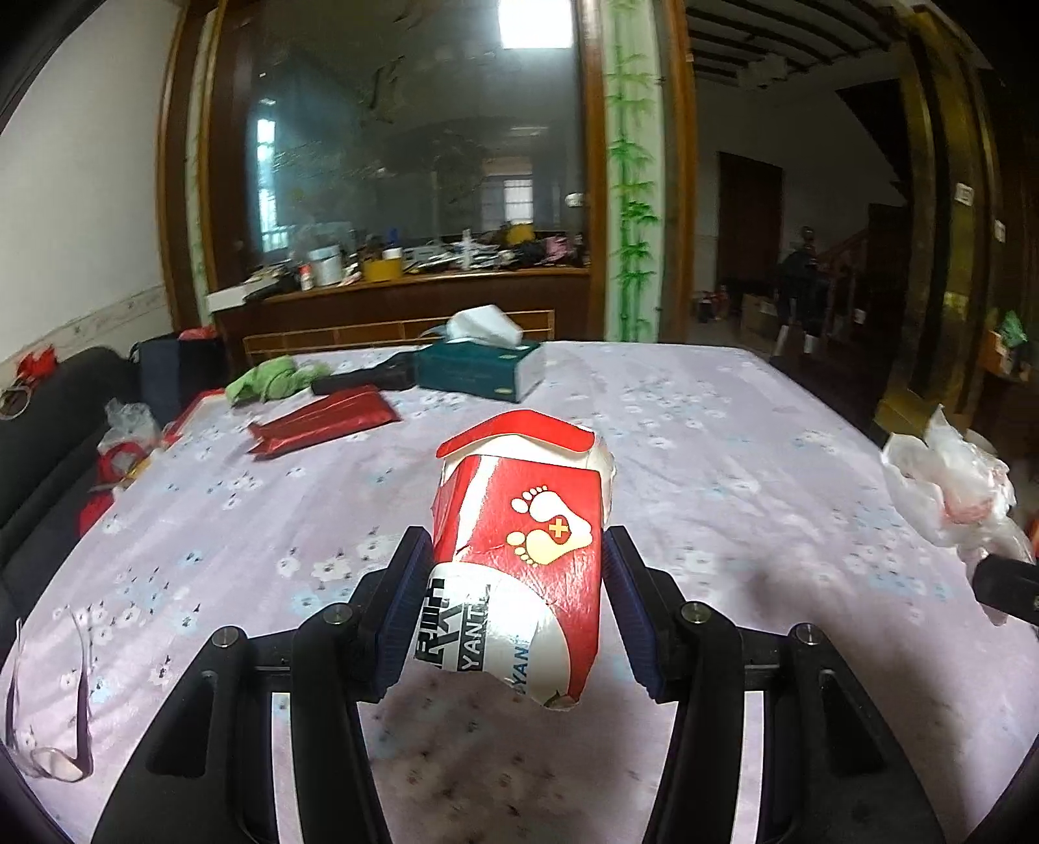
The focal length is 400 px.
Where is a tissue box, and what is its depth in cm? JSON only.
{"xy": [471, 367], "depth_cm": 46.7}
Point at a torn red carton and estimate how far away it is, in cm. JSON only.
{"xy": [521, 508], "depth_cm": 11.1}
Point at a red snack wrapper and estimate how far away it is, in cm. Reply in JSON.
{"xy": [348, 411], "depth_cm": 42.2}
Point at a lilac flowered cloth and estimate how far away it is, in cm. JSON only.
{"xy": [745, 487], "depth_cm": 30.5}
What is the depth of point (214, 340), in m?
1.00
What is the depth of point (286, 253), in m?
1.10
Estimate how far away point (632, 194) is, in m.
1.00
